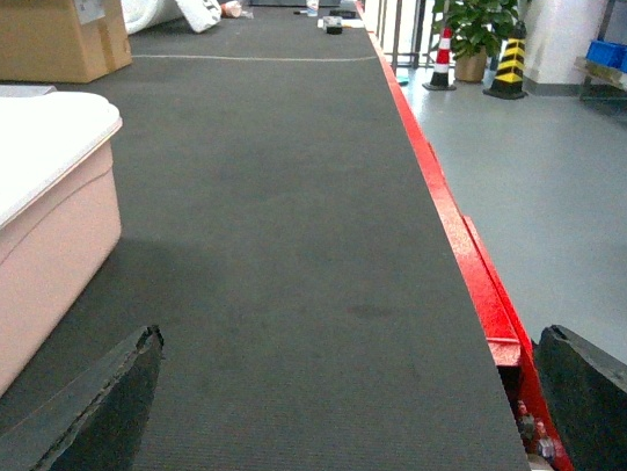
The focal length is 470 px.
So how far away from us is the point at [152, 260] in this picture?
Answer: 0.485 m
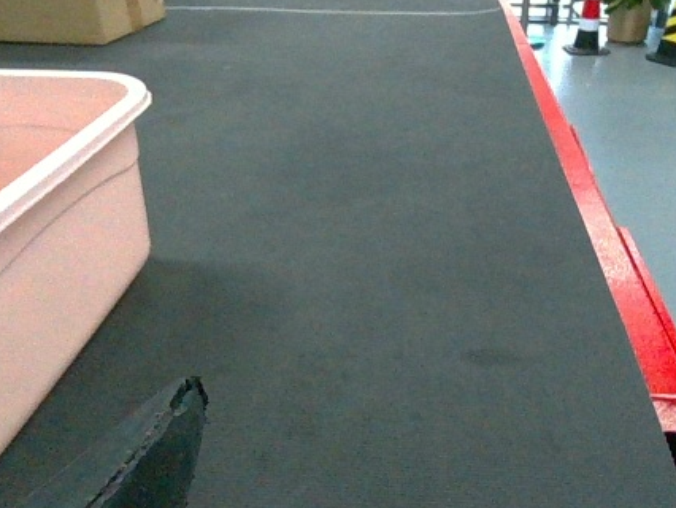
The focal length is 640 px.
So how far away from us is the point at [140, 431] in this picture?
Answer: 0.088 m
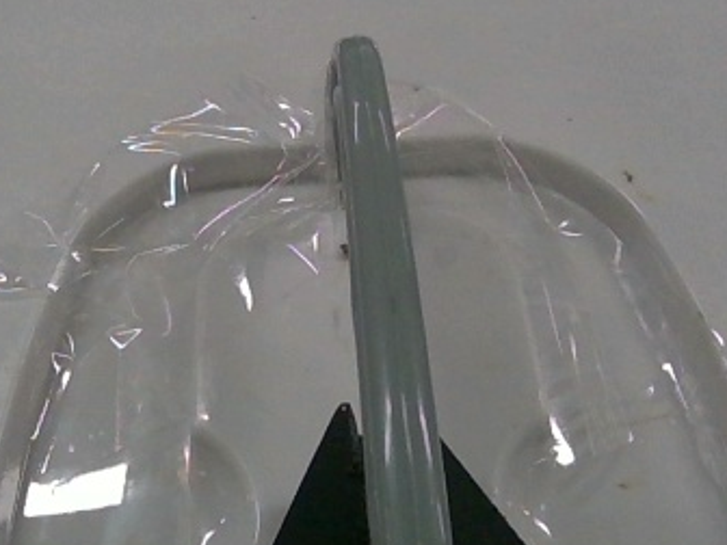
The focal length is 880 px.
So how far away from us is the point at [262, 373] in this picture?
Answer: 0.123 m
